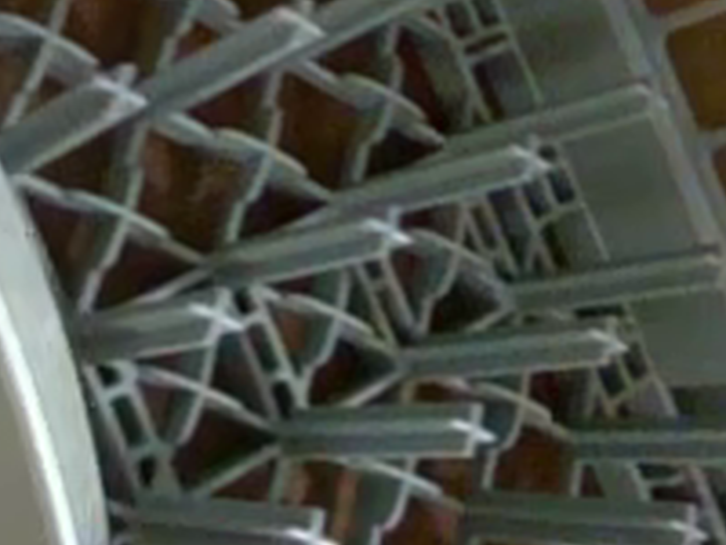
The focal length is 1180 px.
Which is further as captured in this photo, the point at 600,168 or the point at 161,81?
the point at 600,168

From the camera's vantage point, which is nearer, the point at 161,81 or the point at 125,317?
the point at 125,317

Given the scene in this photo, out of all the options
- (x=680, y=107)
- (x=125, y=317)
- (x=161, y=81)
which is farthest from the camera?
(x=680, y=107)

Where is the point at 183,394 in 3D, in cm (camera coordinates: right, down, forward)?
(-5.1, 3.5, 33.6)

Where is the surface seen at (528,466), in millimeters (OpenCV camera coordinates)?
(52, 65, 429)

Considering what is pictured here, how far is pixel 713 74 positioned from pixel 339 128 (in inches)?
4.78

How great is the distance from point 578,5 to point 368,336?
0.456 ft

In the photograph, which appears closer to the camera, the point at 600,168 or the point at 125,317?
the point at 125,317

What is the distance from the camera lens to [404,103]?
0.40m

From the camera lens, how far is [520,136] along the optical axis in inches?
15.58

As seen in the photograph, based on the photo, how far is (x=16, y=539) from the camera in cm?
9.7

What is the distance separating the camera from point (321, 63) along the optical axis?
394 millimetres

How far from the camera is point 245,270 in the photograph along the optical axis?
340mm

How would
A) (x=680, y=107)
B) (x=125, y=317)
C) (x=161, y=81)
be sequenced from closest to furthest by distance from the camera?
1. (x=125, y=317)
2. (x=161, y=81)
3. (x=680, y=107)

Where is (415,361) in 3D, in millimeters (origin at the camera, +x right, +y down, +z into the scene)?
(14, 27, 388)

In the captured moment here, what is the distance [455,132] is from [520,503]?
0.12 metres

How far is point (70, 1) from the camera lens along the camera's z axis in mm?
340

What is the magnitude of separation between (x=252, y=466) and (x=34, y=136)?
0.404ft

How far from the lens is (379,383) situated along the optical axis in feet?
1.26

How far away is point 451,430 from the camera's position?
30.3 cm

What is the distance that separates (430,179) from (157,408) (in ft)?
0.34

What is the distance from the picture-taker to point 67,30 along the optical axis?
33.9 centimetres

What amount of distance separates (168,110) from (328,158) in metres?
0.07
